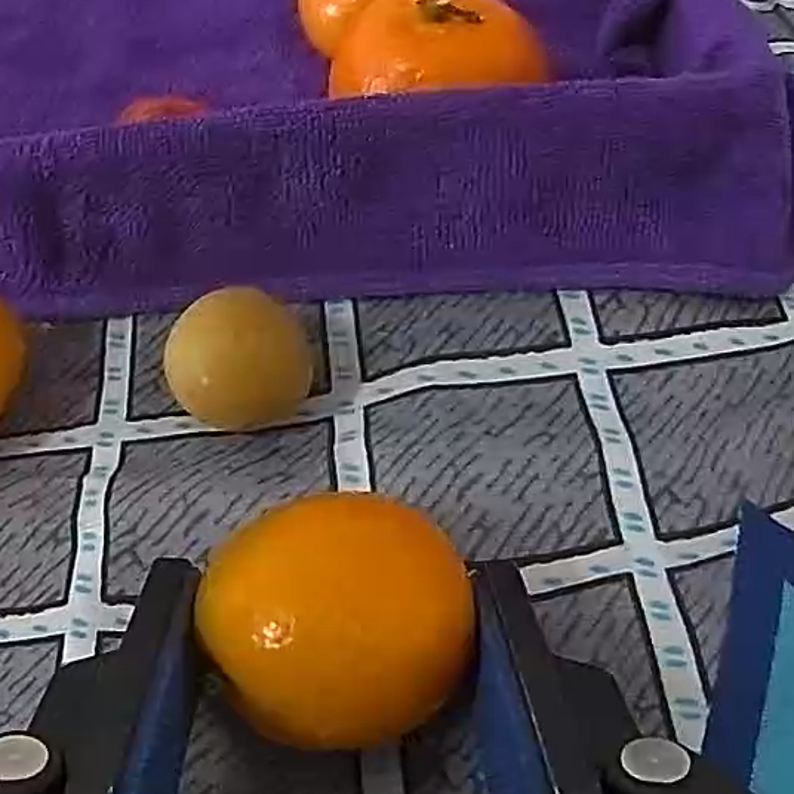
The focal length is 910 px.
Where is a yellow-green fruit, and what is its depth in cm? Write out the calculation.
Location: (236, 359)
Edge pixels: (170, 396), (306, 328)
Size in pixels = sqrt((306 - 170)**2 + (396 - 328)**2) = 152 px
Physical size ~ 2.4 cm
Distance from the camera = focal length * physical size / size in pixels = 910 * 2.4 / 152 = 14.4 cm
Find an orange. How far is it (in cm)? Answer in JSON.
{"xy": [337, 619], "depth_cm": 10.0}
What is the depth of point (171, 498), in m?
0.141
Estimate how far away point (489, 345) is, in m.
0.155
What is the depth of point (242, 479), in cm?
14.3
